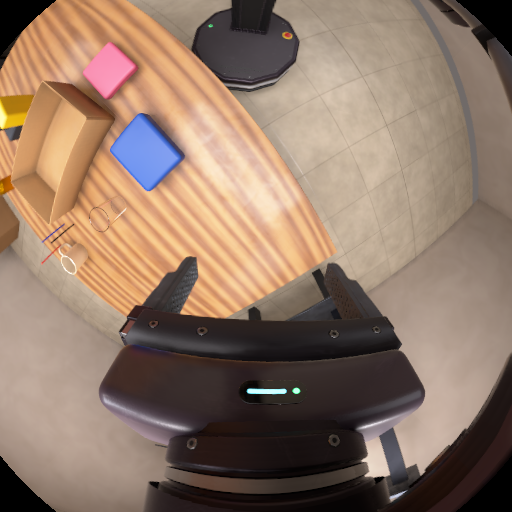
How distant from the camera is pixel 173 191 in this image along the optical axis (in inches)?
18.77

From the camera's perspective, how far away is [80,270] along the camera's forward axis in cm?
57.6

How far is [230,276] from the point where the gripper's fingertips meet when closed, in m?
0.503

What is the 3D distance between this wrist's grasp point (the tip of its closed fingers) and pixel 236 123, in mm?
411

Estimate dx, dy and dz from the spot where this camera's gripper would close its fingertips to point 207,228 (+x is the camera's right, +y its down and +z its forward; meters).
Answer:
(-0.145, -0.091, 0.386)

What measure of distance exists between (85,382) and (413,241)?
13.275 ft

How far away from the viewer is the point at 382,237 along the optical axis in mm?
1518

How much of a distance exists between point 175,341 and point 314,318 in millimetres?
1381

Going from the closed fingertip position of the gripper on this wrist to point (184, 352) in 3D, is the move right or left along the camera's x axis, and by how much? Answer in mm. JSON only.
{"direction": "left", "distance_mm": 30}

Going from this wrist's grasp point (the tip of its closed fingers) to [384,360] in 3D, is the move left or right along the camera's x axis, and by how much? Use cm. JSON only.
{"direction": "right", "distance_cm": 4.0}

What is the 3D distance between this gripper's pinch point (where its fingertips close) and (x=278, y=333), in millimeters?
96

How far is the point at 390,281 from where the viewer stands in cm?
178.3

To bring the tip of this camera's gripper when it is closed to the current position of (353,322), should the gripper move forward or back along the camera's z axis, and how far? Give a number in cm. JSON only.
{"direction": "back", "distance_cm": 9.0}

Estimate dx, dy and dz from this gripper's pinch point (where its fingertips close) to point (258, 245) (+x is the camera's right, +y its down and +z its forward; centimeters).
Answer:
(0.2, -4.4, 43.5)

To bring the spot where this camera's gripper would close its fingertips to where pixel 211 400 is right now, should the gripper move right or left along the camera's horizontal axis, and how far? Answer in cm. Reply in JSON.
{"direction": "left", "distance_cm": 1.7}

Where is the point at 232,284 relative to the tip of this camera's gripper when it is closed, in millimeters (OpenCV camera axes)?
(-88, 88, 512)

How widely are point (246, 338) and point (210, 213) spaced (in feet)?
1.634

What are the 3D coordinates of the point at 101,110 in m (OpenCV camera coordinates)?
(-0.397, -0.374, 0.288)

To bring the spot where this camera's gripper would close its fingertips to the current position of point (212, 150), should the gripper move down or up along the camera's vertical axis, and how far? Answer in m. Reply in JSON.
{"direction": "up", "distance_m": 0.275}

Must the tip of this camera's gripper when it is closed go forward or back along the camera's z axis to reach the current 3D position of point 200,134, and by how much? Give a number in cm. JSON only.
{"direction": "forward", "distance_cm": 24.0}
